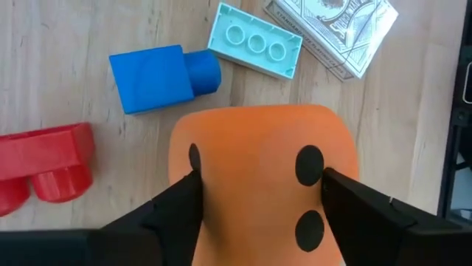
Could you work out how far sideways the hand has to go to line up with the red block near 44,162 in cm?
10.3 cm to the left.
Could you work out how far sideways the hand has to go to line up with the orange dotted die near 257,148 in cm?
0.3 cm to the left.
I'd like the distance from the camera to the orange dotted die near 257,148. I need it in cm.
8.6 cm.
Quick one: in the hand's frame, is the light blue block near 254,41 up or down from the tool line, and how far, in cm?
6.0 cm up.
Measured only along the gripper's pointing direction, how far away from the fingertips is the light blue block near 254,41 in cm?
7.4 cm.
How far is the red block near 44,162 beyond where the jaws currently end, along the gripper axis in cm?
0.5 cm.
